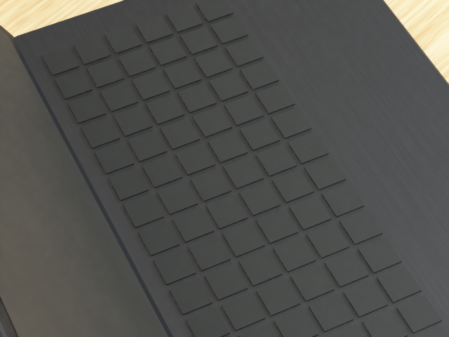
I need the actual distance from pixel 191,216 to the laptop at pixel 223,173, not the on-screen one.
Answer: 33 mm
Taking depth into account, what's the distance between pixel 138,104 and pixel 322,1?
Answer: 130 mm
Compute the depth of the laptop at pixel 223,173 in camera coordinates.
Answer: 714 mm
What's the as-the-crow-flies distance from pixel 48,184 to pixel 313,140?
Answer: 161 mm
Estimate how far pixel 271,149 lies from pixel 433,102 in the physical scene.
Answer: 96 mm
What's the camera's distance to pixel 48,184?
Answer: 632 mm
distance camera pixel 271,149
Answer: 722 mm
